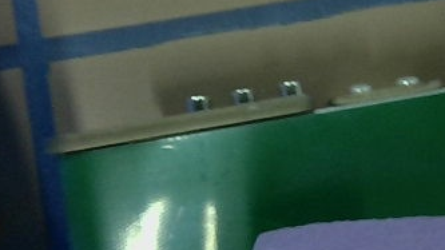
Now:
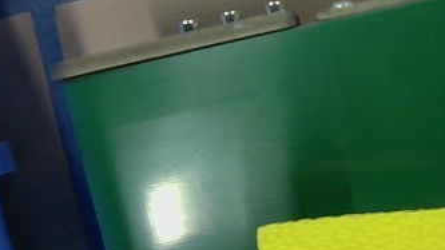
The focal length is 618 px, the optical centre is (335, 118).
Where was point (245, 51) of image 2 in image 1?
[257, 129]
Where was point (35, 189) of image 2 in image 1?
out of view
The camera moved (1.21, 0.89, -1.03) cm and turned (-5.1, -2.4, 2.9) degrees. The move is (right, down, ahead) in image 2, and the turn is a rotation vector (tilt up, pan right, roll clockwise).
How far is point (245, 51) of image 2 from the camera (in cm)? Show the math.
Match in image 1: (257, 129)
Lens distortion: small
Without the rotation = (257, 129) rotated by (5.1, 2.4, -2.9) degrees = (282, 77)
Shift in x = 282 - 245 = 37 px
Pixels from centre = 282 - 335 = -53 px
Depth = (focal length * move right - pixels from centre * move ahead) / shift = (618 * 1.21 - (-53) * (-1.03)) / 37 = (747.78 - 54.59) / 37 = 693.19 / 37 = 18.7 cm
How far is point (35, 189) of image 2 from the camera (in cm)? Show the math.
Match in image 1: out of view, so can't triangulate
Depth: about 26.9 cm
